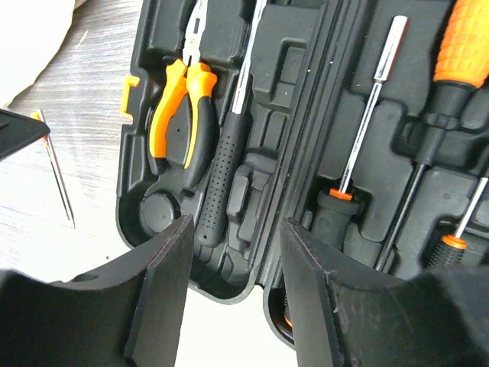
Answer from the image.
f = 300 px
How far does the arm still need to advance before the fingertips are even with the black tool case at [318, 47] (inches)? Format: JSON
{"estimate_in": 3.5}
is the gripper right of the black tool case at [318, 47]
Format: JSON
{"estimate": false}
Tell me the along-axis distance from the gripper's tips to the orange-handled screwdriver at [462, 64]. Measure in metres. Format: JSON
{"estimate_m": 0.055}
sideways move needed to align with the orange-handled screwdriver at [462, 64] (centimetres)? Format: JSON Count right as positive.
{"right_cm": 10.9}
